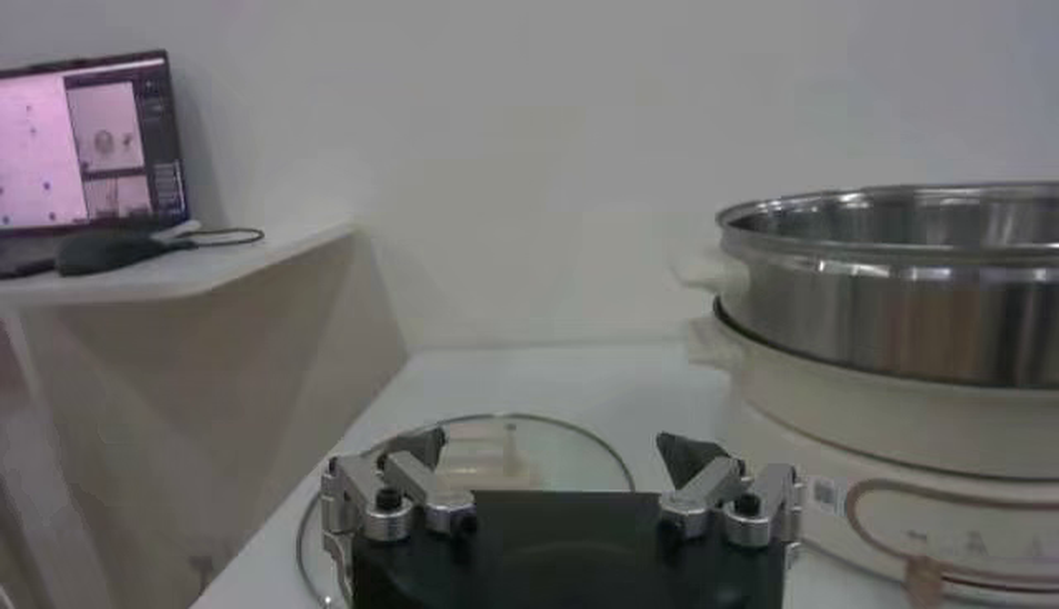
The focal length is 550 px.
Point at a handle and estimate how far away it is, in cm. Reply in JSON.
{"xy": [715, 351], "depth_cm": 41.3}
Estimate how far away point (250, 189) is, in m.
0.83
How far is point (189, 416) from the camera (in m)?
0.94
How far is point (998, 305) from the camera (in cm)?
26.9
